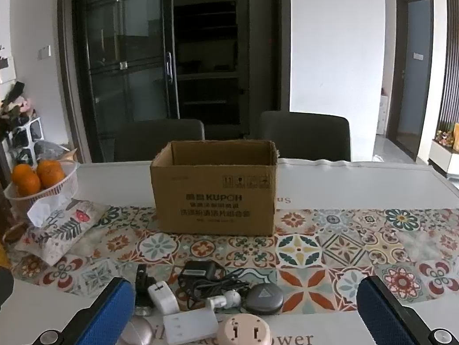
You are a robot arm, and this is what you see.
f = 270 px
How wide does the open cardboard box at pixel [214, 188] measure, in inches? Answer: 9.1 in
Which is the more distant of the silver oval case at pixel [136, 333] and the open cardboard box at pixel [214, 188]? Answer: the open cardboard box
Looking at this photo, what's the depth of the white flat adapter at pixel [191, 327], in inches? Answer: 13.6 in
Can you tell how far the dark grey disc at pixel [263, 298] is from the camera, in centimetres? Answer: 37.7 cm
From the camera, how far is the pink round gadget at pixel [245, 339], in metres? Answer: 0.309 m
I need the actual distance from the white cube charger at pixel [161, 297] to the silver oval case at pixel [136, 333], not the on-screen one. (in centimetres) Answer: 6.5 cm
